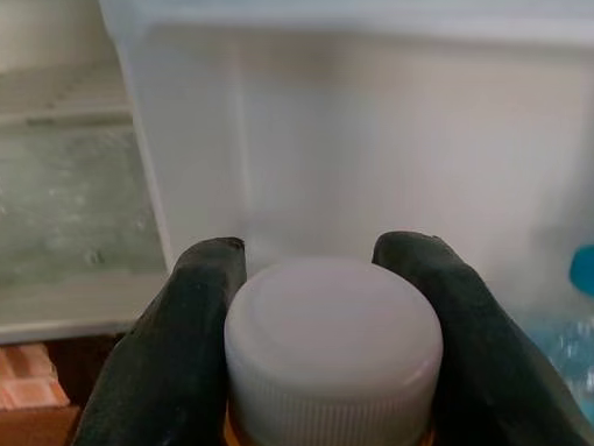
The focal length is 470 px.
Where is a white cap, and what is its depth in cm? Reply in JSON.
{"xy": [334, 341], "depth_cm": 6.1}
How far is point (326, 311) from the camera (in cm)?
6.5
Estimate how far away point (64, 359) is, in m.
0.69
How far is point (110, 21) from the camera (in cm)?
28.5
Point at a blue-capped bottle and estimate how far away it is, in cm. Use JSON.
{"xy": [588, 348], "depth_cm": 21.5}
